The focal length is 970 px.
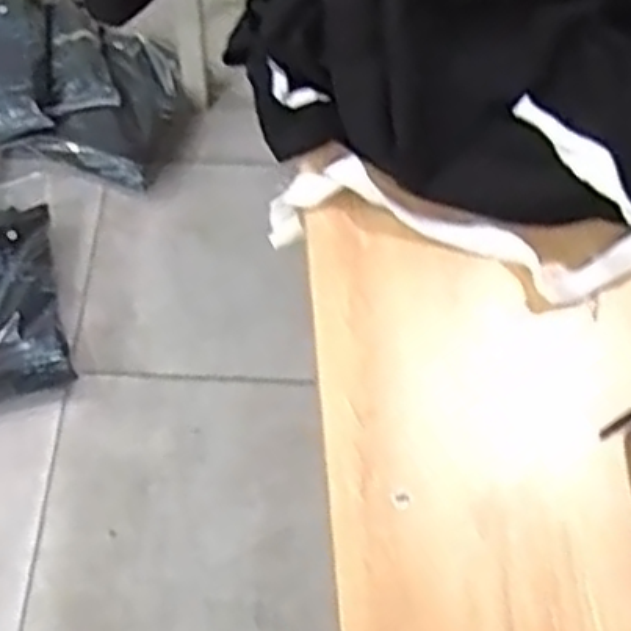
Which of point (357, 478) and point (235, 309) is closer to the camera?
point (357, 478)

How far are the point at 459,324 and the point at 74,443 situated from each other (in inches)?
34.00

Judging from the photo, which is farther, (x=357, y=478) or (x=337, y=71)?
(x=337, y=71)

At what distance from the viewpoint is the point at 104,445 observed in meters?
1.32

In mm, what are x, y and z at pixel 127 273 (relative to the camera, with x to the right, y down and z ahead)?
(-283, -65, 1443)

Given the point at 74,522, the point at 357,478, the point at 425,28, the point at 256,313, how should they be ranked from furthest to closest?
1. the point at 256,313
2. the point at 74,522
3. the point at 425,28
4. the point at 357,478

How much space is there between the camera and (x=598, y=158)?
592 millimetres

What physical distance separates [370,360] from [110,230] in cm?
98.1

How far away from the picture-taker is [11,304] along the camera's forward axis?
1.35 m

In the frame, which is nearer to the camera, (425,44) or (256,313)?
(425,44)

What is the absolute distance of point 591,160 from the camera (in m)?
0.59

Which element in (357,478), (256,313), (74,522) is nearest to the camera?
(357,478)

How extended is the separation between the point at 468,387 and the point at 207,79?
1.17 m

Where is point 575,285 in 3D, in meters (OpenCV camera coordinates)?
(0.157, -0.019, 0.602)

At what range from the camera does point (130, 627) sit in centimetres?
121.3

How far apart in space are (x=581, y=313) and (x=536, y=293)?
1.14 inches

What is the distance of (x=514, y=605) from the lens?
508 millimetres

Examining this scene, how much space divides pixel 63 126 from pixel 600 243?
3.593 feet

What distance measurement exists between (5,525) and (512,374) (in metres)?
0.92

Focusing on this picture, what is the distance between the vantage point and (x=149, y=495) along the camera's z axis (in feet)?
4.22

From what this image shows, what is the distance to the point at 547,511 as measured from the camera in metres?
0.53

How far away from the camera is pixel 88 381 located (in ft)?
4.44

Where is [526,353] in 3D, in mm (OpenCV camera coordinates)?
(124, 21, 584)
